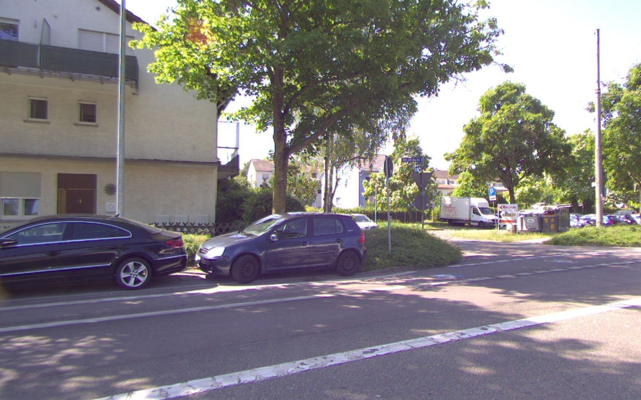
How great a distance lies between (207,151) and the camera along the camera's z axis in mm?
18546

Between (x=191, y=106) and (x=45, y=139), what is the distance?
5451 mm

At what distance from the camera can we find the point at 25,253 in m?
7.61

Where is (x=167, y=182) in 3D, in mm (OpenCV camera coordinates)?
(-6293, -703, 17998)

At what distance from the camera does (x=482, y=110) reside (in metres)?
27.3

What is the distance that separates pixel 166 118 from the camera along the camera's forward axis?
1799 cm

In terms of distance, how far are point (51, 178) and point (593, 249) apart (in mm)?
20408

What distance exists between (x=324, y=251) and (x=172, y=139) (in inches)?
415

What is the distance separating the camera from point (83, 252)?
8.07m

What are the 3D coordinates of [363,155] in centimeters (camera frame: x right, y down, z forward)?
(226, -224, 2234)

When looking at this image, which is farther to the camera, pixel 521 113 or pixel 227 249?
pixel 521 113

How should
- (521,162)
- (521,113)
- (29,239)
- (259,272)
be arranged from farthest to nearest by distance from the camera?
(521,162) → (521,113) → (259,272) → (29,239)

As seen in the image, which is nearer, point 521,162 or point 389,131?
point 389,131

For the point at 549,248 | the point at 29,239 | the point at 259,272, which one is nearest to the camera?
the point at 29,239

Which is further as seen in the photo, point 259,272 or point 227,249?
point 259,272

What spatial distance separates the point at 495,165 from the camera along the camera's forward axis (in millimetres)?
29263

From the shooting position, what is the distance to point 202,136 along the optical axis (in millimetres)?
18467

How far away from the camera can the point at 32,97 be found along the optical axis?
58.5 ft

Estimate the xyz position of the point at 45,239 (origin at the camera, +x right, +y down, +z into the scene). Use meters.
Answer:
(-4.89, 0.68, 7.87)

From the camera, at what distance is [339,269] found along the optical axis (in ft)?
34.4

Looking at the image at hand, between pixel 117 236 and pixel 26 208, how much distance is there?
10.7 m

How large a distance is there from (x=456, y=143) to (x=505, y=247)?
1322 cm

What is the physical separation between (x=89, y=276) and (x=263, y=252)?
334 cm
